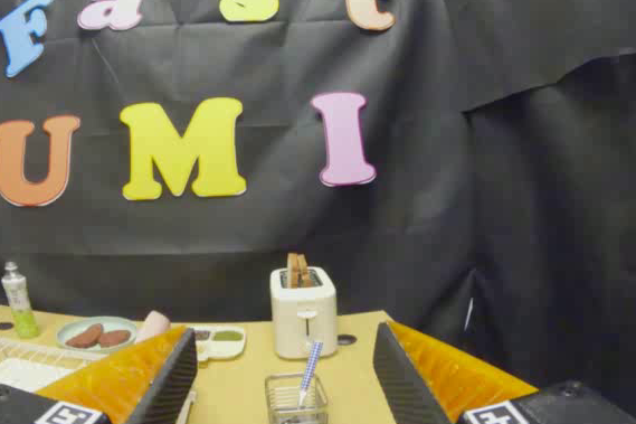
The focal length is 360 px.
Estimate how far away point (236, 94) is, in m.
0.984
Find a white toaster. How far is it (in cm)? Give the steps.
Location: (302, 305)
Edge pixels: (271, 315), (335, 310)
Apparent size = √((335 − 271)² + (315 − 310)²) = 64 px
Physical size ≈ 12.0 cm
Depth = focal length × physical size ÷ apparent size = 360 × 12.0 ÷ 64 = 67.5 cm
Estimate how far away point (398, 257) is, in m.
1.005
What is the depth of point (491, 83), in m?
0.869
